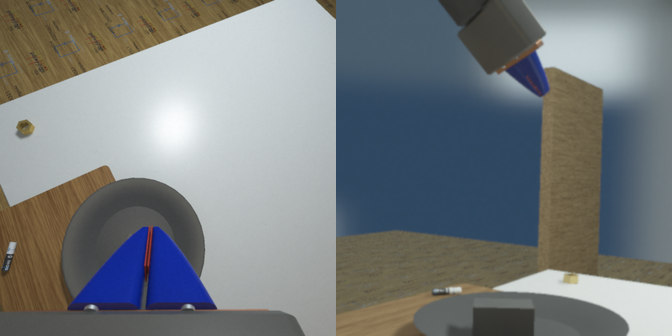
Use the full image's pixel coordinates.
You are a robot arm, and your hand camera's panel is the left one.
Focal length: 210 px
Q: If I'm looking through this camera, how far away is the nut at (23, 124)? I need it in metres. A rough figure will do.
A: 0.43 m.
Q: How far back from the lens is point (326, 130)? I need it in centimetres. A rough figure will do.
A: 52 cm.
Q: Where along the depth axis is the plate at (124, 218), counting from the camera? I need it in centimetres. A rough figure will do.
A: 39 cm.
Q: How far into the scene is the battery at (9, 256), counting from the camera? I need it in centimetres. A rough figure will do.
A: 35 cm.
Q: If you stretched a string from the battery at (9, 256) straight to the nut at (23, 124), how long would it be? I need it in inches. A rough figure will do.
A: 10 in.
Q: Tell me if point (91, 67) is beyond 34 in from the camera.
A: Yep.
